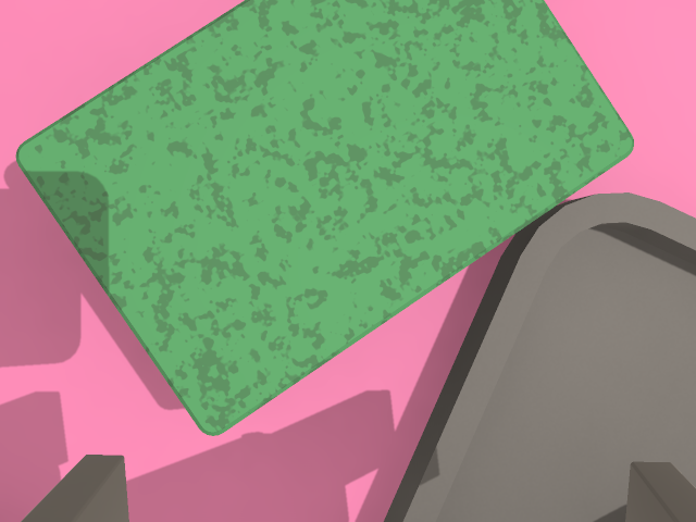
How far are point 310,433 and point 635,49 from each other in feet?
0.423

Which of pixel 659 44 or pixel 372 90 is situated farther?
pixel 659 44

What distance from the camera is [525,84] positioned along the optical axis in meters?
0.137

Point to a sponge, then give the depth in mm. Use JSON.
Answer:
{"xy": [315, 176], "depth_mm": 135}

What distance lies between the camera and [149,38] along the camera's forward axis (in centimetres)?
16.4

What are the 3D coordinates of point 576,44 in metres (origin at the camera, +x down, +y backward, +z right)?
(-0.056, -0.170, 0.059)

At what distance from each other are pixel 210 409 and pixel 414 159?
0.066m

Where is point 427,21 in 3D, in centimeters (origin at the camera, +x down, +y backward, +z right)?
(-4.9, -13.6, 1.7)

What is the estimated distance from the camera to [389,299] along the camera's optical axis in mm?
135

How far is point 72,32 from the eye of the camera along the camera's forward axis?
16.3 centimetres

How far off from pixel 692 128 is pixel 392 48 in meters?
0.088

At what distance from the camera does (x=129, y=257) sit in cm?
13.3

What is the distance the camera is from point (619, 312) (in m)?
0.167

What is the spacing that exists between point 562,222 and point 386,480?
7.7 centimetres

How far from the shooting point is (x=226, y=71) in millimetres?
134

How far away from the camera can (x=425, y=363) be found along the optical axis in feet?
0.548
